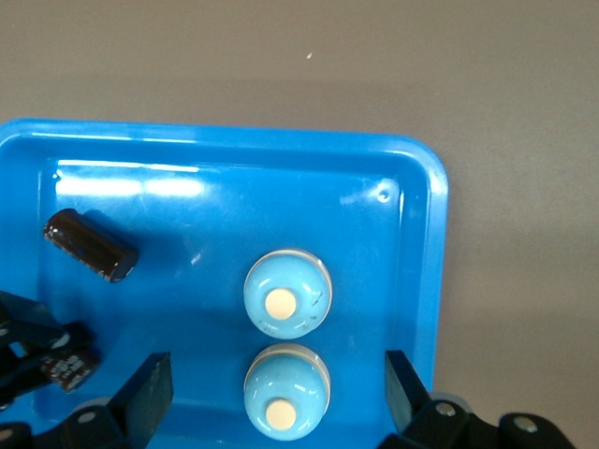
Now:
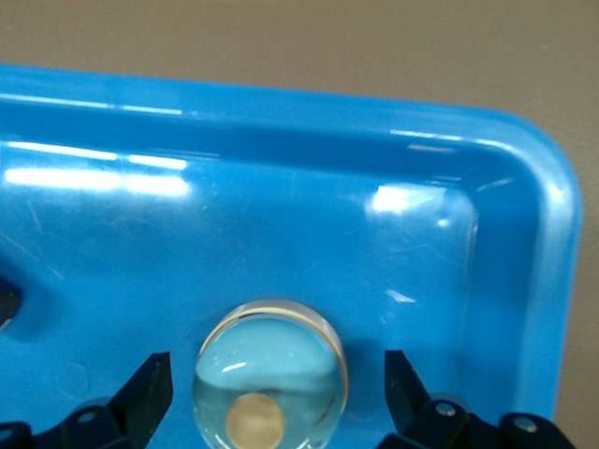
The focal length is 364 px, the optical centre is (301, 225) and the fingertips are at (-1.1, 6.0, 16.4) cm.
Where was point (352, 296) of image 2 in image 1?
[333, 243]
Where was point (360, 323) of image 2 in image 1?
[338, 259]
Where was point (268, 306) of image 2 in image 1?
[286, 249]
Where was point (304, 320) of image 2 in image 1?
[307, 257]
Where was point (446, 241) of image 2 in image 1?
[386, 209]
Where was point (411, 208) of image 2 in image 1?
[364, 191]
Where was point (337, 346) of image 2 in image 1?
[325, 270]
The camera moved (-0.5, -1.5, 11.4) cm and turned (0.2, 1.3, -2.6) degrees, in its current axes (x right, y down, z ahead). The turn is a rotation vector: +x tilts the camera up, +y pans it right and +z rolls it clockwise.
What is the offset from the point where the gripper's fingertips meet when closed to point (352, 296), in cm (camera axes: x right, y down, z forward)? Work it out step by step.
Match in image 1: (333, 243)
Lens distortion: small
Without the rotation = (333, 243) rotated by (-0.2, -1.3, 2.6) degrees = (324, 245)
Disparity in y = 245 - 296 = -51 px
Pixels from centre = 245 - 225 = 20 px
Depth = (focal length * move down - pixels from centre * move ahead) / disparity = (364 * (-1.5) - 20 * 11.4) / (-51) = (-546 - 228) / (-51) = -774 / (-51) = 15.2 cm
Right of the camera = (x - centre x) * depth / focal length = (352 - 301) * 15.2 / 364 = 2.1 cm
Down from the camera = (y - centre y) * depth / focal length = (296 - 225) * 15.2 / 364 = 3.0 cm
Offset = (right, down, depth) - fingertips = (2.1, 3.0, 15.2) - (-1.1, 6.0, 16.4) = (3.2, -3.0, -1.2) cm
Between the fingers? no
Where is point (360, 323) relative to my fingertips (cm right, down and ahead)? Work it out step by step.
Match in image 1: (338, 259)
Lens distortion: small
Without the rotation = (338, 259) rotated by (-0.2, -1.3, 2.6) degrees = (328, 262)
Disparity in y = 262 - 323 = -61 px
Pixels from centre = 262 - 225 = 37 px
Depth = (focal length * move down - pixels from centre * move ahead) / disparity = (364 * (-1.5) - 37 * 11.4) / (-61) = (-546 - 421.8) / (-61) = -967.8 / (-61) = 15.9 cm
Right of the camera = (x - centre x) * depth / focal length = (360 - 301) * 15.9 / 364 = 2.6 cm
Down from the camera = (y - centre y) * depth / focal length = (323 - 225) * 15.9 / 364 = 4.3 cm
Offset = (right, down, depth) - fingertips = (2.6, 4.3, 15.9) - (-1.1, 6.0, 16.4) = (3.7, -1.7, -0.5) cm
Between the fingers? maybe
